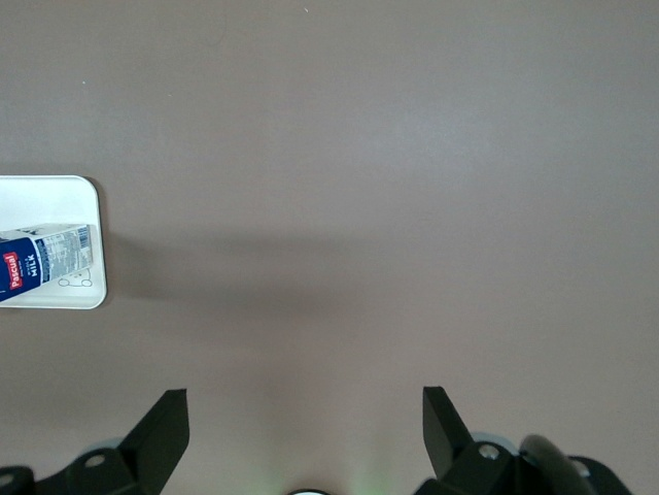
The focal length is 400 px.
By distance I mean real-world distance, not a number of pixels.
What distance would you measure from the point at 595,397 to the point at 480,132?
1.492 feet

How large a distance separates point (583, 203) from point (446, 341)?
28.8cm

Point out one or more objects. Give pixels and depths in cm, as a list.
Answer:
- tray [51,201]: 63.6 cm
- milk [47,263]: 55.5 cm

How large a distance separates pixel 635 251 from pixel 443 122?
34.3cm

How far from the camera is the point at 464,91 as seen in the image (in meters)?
0.565

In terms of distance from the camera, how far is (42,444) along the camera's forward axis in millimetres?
723

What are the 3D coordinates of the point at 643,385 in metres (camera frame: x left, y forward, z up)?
(-0.485, 0.616, -0.212)

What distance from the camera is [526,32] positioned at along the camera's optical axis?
545 millimetres

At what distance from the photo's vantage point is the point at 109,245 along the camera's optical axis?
2.124 feet

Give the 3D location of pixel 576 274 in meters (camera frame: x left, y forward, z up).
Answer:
(-0.368, 0.596, -0.039)

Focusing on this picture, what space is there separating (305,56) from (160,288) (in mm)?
428

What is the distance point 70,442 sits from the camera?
717mm

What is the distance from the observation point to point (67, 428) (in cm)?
71.3

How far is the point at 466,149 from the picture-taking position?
578 millimetres

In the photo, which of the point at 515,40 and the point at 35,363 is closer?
the point at 515,40

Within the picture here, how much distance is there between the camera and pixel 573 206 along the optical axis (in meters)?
0.580

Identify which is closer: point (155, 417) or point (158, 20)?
point (155, 417)

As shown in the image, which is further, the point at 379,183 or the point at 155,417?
the point at 379,183
